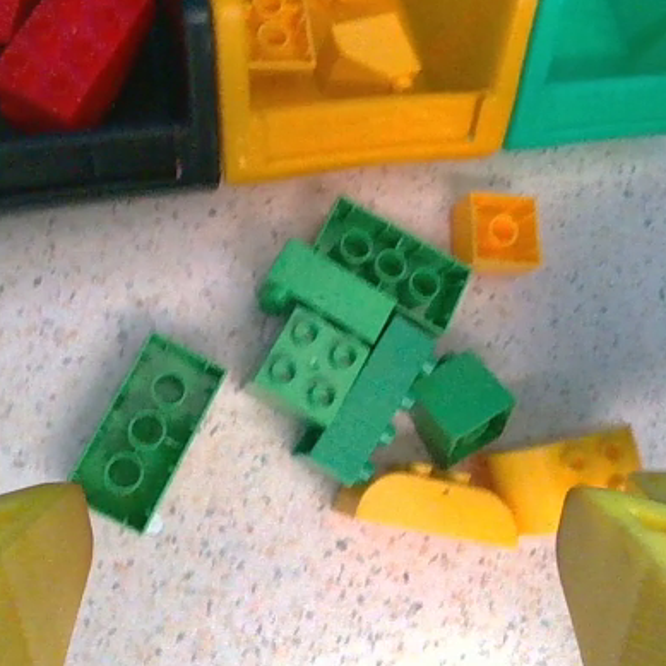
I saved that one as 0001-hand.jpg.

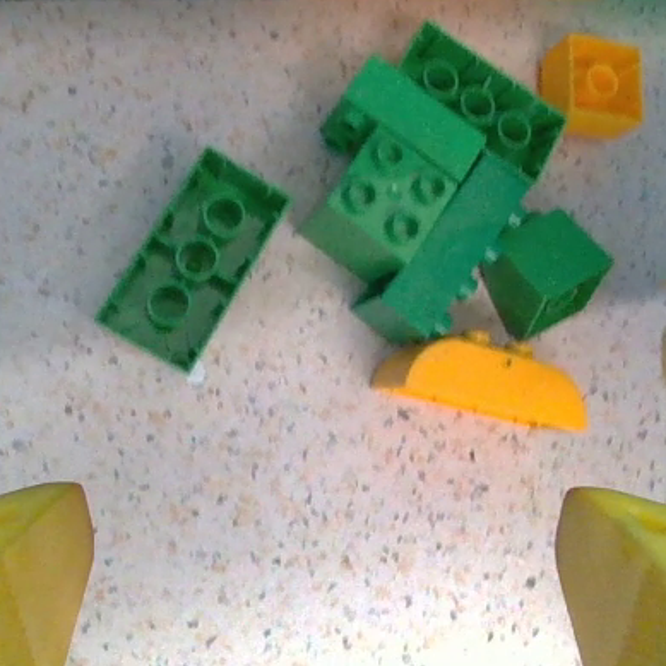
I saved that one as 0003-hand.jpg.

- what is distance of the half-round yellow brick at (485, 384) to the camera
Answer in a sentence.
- The distance from the camera to the half-round yellow brick at (485, 384) comes out to 0.206 meters.
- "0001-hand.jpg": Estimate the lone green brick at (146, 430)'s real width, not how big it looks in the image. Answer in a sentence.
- The breadth of the lone green brick at (146, 430) is about 0.032 meters.
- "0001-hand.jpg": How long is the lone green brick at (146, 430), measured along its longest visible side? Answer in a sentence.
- At full length, the lone green brick at (146, 430) measures close to 0.064 meters.
